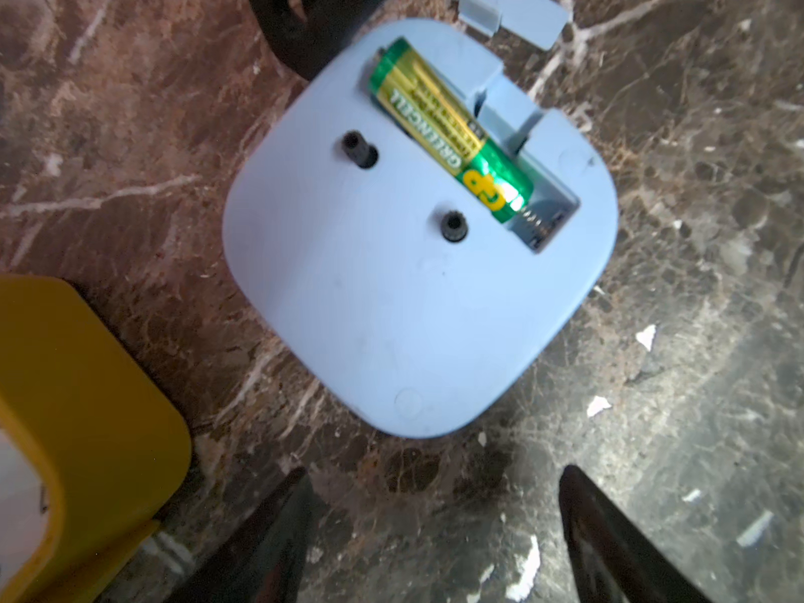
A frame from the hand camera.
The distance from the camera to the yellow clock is 98 mm.
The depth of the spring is 84 mm.
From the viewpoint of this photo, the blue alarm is 83 mm away.
